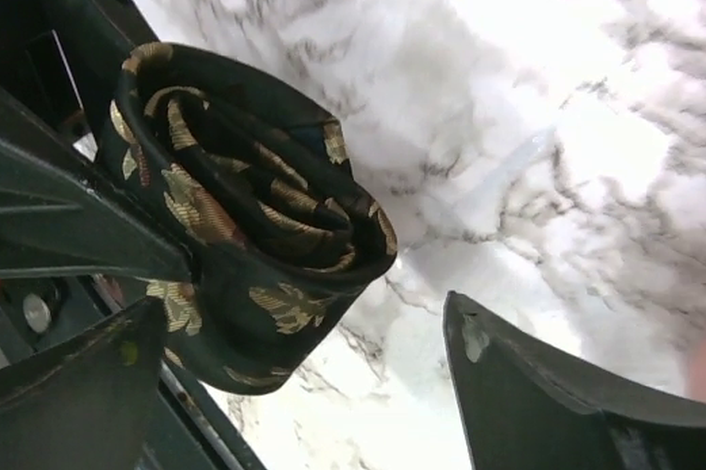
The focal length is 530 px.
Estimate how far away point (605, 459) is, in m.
0.065
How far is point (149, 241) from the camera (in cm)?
14.4
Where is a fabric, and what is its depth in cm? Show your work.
Position in the image: (226, 153)
Endpoints: (193, 49), (304, 359)
Size in pixels = √((304 − 193)² + (359 − 49)²) = 329 px
Physical size ≈ 9.6 cm
Depth = focal length × physical size / size in pixels = 530 × 9.6 / 329 = 15.5 cm
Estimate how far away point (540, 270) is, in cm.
22.8
